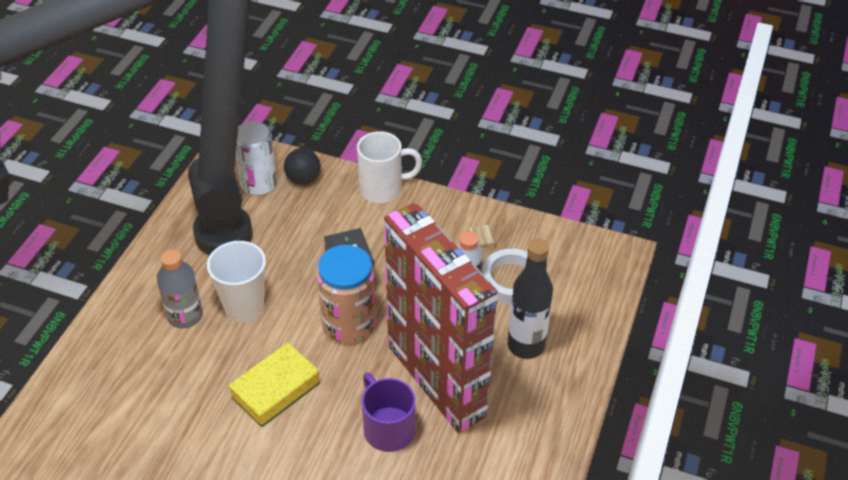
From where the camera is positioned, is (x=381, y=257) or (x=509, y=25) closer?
(x=381, y=257)

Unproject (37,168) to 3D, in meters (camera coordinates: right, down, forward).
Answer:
(-1.101, -0.204, 3.096)

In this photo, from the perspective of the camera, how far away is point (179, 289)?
1661mm

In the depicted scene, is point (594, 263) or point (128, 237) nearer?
point (594, 263)

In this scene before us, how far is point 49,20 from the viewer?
1455mm

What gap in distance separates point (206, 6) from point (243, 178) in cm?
188.7

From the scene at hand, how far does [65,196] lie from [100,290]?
1340mm

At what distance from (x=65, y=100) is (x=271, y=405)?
2023 millimetres

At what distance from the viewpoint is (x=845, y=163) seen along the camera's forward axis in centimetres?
313.3

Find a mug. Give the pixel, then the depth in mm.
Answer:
[388,407], 1627 mm

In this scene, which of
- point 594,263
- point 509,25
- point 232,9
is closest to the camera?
point 232,9

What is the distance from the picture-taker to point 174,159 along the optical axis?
312.5 cm

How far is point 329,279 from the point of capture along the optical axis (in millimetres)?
1609

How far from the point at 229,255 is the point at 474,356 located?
1.527 ft

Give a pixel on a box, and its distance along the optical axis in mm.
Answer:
(439,315), 1468 mm

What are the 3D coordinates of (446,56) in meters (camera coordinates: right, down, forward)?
(0.071, -0.583, 3.452)

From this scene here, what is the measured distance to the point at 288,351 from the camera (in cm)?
165.8

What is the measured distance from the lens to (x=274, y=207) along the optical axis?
1.912 m

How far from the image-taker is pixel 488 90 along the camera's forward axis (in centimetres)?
334.1
